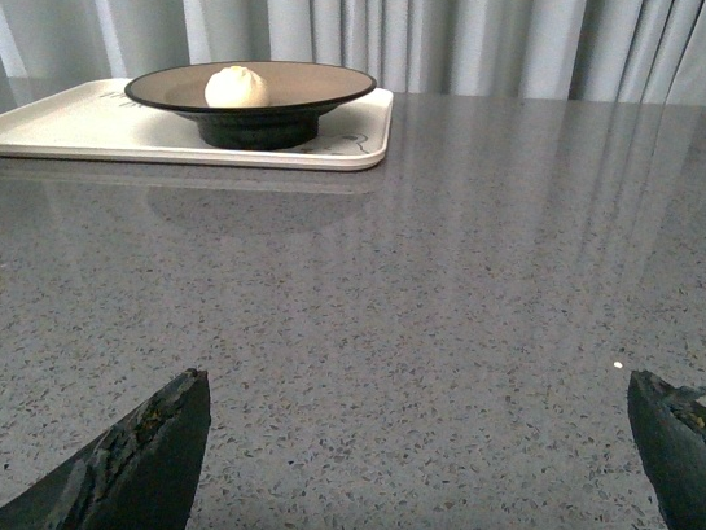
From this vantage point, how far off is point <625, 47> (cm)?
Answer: 63.8
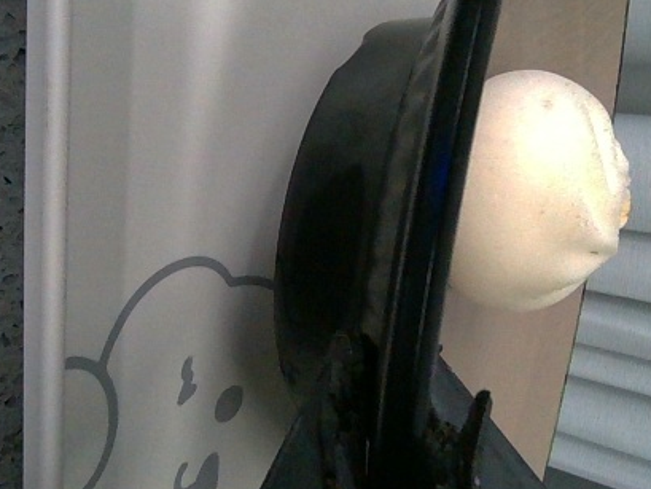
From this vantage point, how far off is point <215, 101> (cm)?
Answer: 13.5
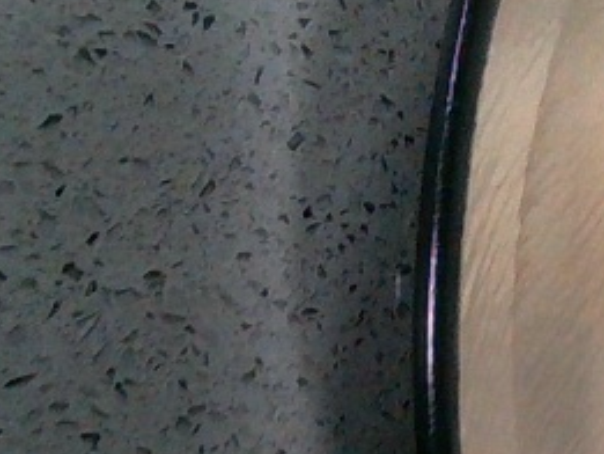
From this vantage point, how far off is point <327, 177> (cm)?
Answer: 15.2
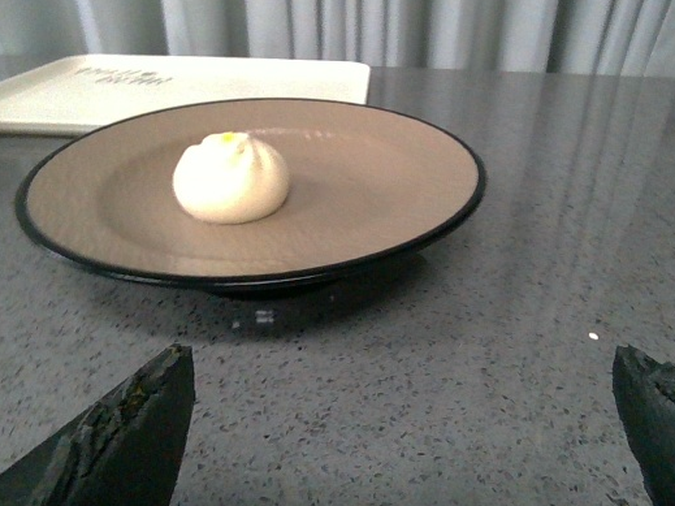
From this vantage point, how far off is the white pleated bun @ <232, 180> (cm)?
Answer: 24.5
